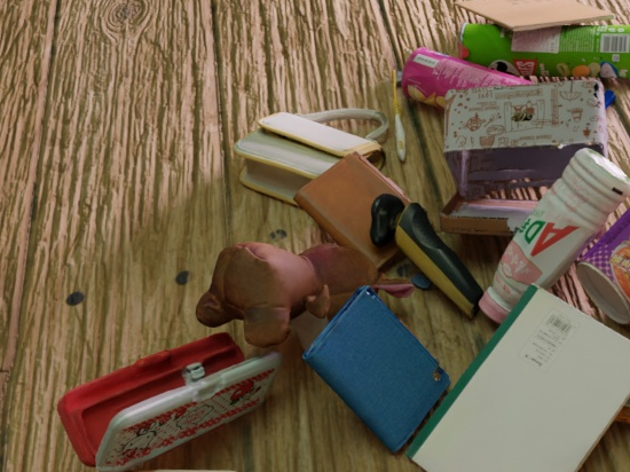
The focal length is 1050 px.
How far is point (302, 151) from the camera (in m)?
1.28
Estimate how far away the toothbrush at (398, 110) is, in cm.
136.7
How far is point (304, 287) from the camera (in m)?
1.01
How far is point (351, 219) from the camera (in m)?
1.19
